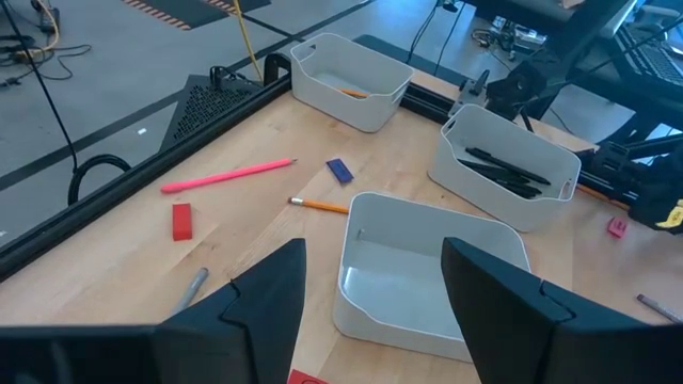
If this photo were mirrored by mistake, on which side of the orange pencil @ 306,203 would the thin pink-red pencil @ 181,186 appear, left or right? Right
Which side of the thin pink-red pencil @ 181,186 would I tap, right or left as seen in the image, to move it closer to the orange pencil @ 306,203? Left
